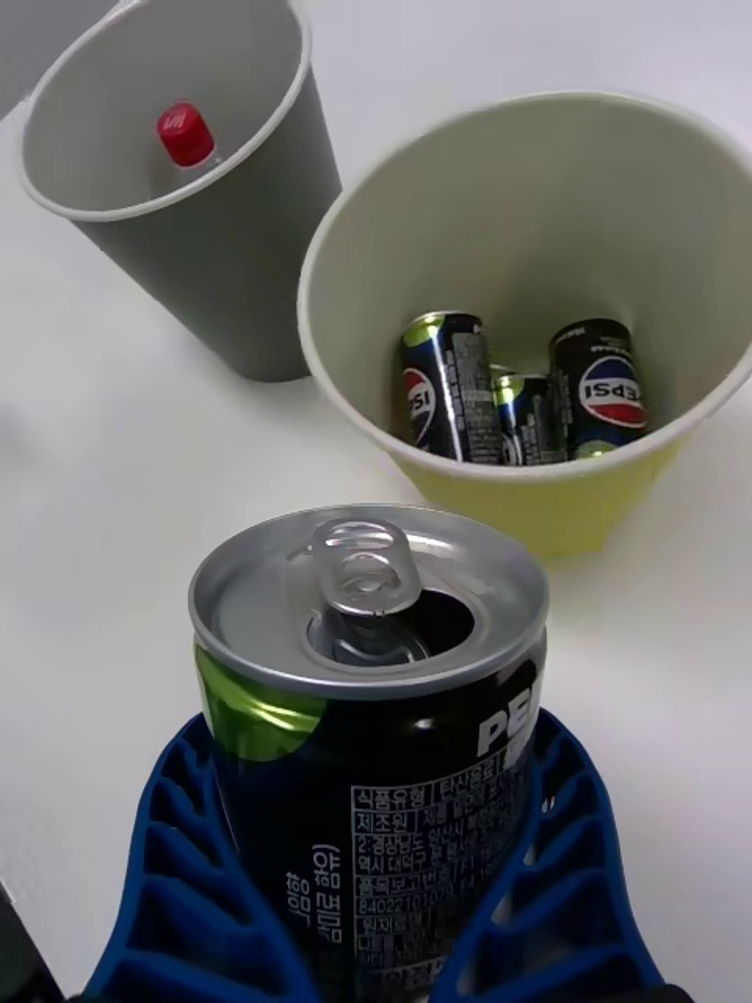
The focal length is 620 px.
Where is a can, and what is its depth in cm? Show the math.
Location: (445, 370)
Endpoints: (406, 396), (490, 383)
Apparent size = √((490 − 406)² + (396 − 383)²) = 85 px
True size ≈ 5.2 cm
Depth = focal length × true size / apparent size = 620 × 5.2 / 85 = 37.9 cm
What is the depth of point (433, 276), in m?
0.38
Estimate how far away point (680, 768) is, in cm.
37.3
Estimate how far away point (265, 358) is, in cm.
51.9
